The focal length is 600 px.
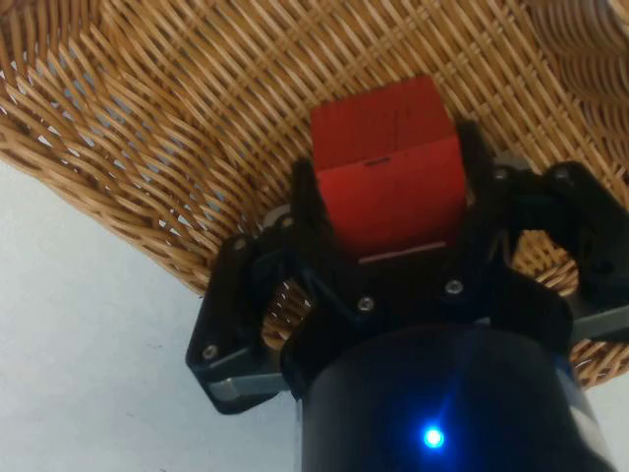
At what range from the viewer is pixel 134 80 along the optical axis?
0.234 m

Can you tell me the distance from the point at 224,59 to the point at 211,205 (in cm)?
5.9

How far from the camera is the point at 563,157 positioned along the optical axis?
0.888 feet

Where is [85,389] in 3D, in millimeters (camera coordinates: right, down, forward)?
(-146, 90, 379)

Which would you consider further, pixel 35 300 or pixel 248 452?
pixel 248 452

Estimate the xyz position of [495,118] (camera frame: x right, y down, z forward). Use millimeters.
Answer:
(77, -55, 258)

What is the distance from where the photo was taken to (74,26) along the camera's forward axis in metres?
0.216

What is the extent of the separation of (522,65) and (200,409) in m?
0.286

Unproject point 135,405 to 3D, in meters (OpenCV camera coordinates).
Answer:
(-0.118, 0.103, 0.391)

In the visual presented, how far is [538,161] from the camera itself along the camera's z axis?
0.269 meters

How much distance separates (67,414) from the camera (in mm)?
394

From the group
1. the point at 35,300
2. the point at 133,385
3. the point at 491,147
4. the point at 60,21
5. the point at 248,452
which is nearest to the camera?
the point at 60,21

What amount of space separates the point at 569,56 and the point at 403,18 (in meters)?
0.064

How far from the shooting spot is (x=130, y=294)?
328mm

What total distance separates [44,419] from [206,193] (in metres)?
0.241

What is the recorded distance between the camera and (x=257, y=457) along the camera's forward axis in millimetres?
436

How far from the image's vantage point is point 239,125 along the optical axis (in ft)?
0.826

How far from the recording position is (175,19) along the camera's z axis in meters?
0.224

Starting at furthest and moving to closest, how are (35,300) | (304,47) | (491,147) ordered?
1. (35,300)
2. (491,147)
3. (304,47)

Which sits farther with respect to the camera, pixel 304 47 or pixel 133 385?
pixel 133 385

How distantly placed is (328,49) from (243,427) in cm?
27.3

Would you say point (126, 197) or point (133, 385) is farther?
point (133, 385)
